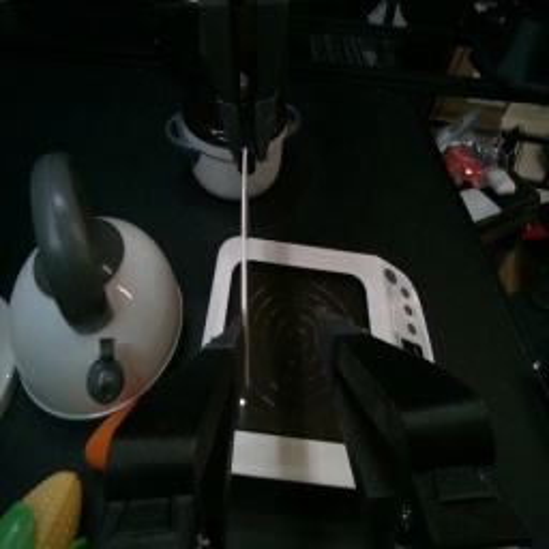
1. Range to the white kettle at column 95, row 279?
approx. 19.7 centimetres
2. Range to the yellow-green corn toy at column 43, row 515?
approx. 18.5 centimetres
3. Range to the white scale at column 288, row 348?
approx. 25.8 centimetres
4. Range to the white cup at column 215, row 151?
approx. 35.8 centimetres
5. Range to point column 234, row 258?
approx. 30.1 centimetres
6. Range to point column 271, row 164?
approx. 38.9 centimetres
